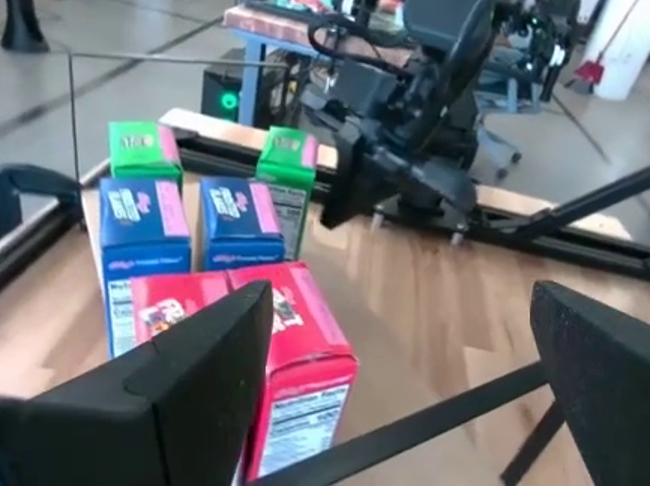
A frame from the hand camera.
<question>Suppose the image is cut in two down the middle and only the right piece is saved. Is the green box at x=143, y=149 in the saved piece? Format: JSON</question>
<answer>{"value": "no"}</answer>
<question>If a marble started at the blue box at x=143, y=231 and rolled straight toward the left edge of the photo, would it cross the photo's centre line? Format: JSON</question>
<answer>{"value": "no"}</answer>
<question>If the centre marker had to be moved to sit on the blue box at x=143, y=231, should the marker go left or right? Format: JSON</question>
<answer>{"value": "left"}</answer>
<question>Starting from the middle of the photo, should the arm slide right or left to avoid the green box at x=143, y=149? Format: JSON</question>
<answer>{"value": "right"}</answer>
